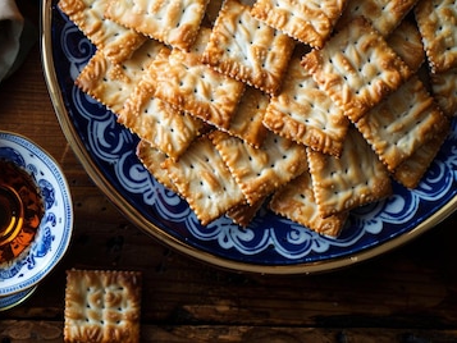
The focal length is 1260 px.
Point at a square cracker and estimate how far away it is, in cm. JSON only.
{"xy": [356, 68], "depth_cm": 72.8}
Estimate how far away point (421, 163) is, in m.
0.75
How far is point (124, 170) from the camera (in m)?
0.77
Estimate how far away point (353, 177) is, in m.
0.74
